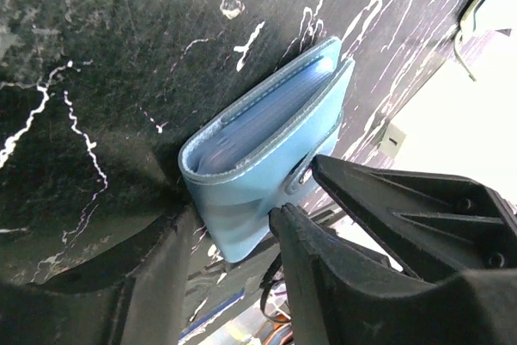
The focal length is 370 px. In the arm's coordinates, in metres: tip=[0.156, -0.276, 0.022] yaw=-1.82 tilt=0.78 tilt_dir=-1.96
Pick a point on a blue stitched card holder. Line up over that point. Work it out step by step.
Blue stitched card holder: pixel (244, 159)
Spot straight below the gripper: (232, 209)
Offset right in the picture ~ 0.003 m
Offset up in the picture ~ 0.035 m
Picture right, in the arm's axes = (cos(yaw), sin(yaw)) = (cos(-1.82), sin(-1.82)) = (-0.247, -0.969)
Picture up, in the arm's axes = (-sin(yaw), cos(yaw)) = (0.969, -0.247)
Move = offset right * picture right + offset up * picture up = 0.003 * (-0.247, -0.969) + 0.035 * (0.969, -0.247) = (0.033, -0.012) m
New position = tip + move = (0.156, -0.276) + (0.033, -0.012) = (0.189, -0.288) m
Length of the move = sqrt(0.033**2 + (-0.012)**2) = 0.035 m
Lined up before moving (within 0.02 m)? 0.035 >= 0.02, so no
